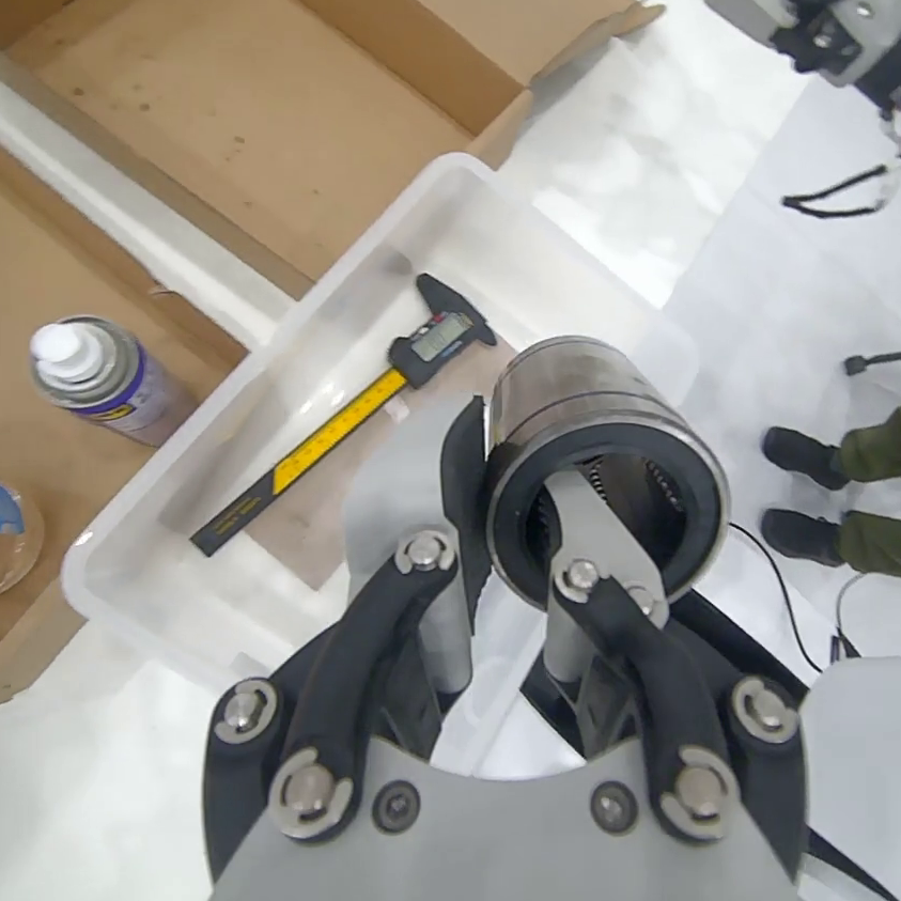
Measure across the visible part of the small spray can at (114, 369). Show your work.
Real size ≈ 4.3 cm
Edges: (89, 420), (132, 335)
Apparent size = √((132 - 89)² + (420 - 335)²) = 95 px
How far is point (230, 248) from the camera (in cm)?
33.1
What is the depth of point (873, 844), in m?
0.319
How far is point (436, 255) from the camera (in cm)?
37.8
